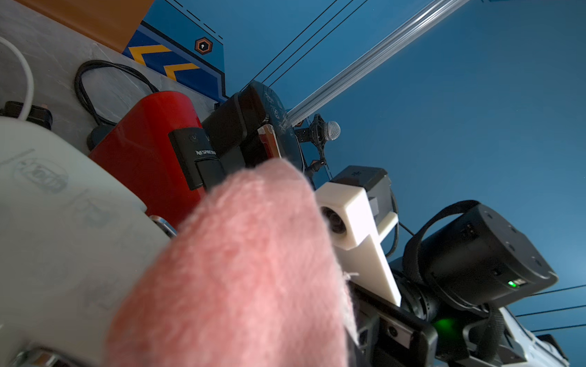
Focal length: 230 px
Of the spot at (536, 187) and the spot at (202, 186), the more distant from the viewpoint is the spot at (536, 187).
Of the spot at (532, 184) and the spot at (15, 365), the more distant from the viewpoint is the spot at (532, 184).
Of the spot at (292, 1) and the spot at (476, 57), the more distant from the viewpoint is the spot at (476, 57).
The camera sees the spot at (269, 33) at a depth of 62.4 centimetres.
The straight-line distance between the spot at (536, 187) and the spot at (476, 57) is 36.0 centimetres.
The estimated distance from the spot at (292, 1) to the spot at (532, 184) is 72.7 centimetres.
